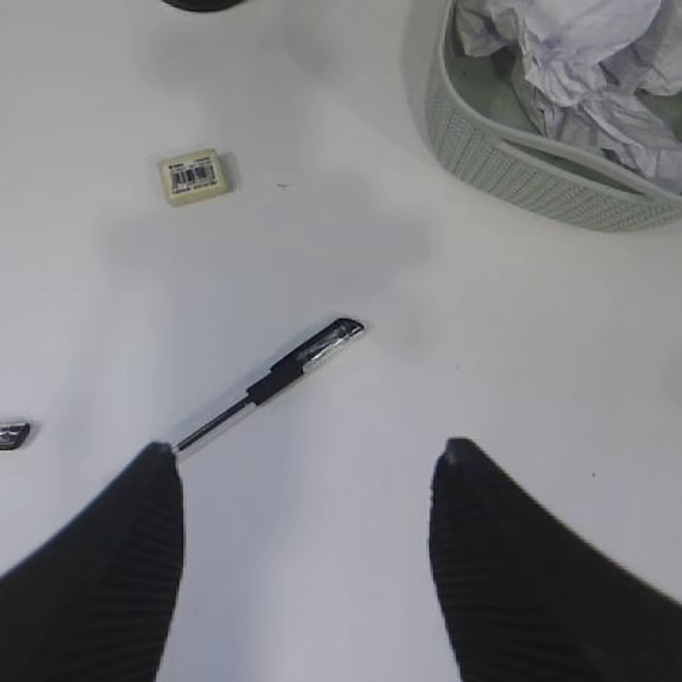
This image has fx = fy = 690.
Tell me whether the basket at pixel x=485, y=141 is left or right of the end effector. Right
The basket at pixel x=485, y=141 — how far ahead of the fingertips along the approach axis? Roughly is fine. 21 cm
